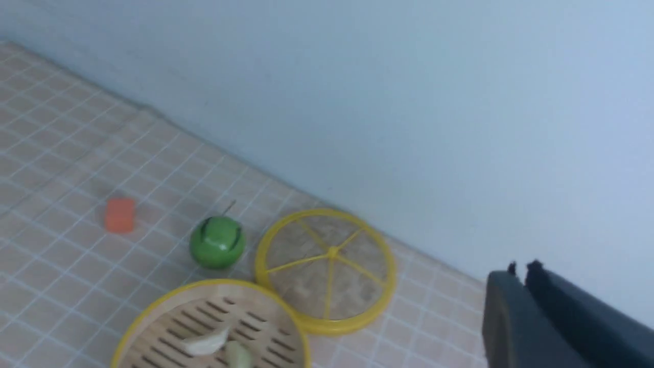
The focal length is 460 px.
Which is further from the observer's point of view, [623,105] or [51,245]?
[51,245]

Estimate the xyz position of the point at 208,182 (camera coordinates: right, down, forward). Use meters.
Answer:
(-0.179, -0.009, 0.698)

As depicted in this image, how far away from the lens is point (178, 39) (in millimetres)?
653

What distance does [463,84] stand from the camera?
536 mm

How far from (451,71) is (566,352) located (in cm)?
48.3

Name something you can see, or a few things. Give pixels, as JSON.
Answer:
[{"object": "steamer", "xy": [215, 281]}]

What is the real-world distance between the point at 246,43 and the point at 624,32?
0.427m

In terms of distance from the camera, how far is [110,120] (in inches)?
28.86

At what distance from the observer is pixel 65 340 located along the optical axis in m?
0.509

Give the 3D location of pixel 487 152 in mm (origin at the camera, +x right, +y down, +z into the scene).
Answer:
(200, -46, 578)

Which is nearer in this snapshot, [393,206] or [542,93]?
[542,93]

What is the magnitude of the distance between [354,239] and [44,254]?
397 millimetres

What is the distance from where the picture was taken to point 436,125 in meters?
0.583

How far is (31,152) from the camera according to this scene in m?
0.657

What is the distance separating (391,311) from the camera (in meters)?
0.633

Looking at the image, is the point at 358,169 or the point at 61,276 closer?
the point at 61,276

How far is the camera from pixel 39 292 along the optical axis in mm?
538

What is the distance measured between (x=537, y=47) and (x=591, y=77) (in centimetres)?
6.3
